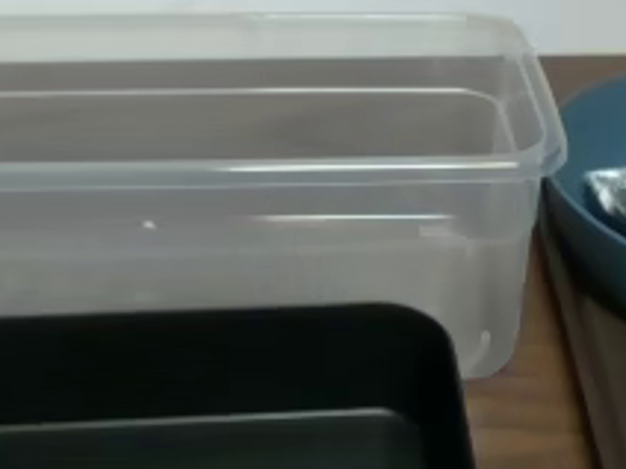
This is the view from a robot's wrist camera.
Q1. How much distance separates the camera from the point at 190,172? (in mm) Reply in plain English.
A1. From where the picture was taken, the point at 190,172 is about 304mm away.

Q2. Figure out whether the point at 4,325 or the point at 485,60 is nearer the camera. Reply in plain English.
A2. Of the point at 485,60 and the point at 4,325, the one in front from the camera's view is the point at 4,325.

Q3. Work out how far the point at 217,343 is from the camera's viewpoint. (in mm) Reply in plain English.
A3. The distance between the lens and the point at 217,343 is 338mm.

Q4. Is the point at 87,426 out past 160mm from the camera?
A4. Yes

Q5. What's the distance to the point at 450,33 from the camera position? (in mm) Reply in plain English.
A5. Looking through the camera, the point at 450,33 is about 399mm away.

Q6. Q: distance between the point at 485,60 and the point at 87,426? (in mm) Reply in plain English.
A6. A straight line from the point at 485,60 to the point at 87,426 would be 209mm long.

